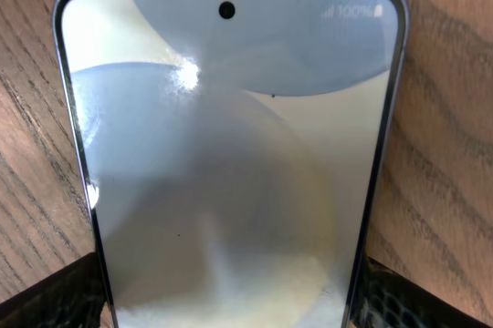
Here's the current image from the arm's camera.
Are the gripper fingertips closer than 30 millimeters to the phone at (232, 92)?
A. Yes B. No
B

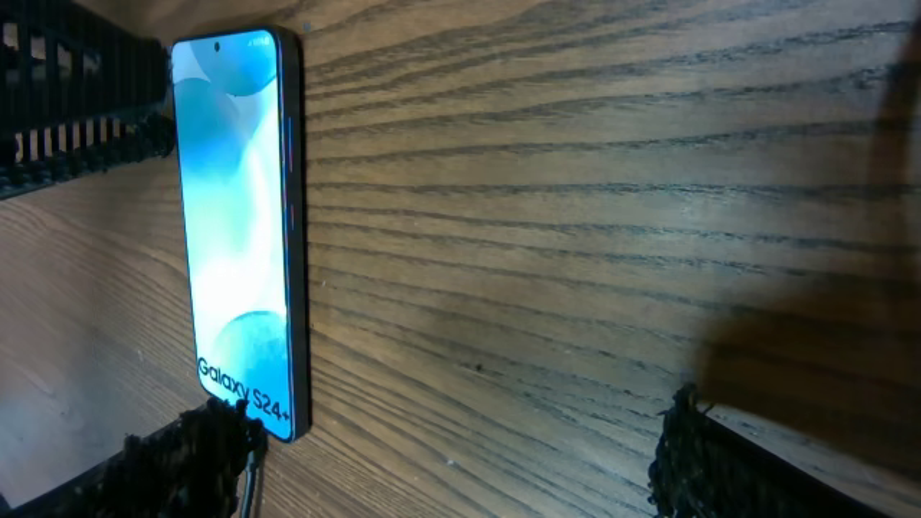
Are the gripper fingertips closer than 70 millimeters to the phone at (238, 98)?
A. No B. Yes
A

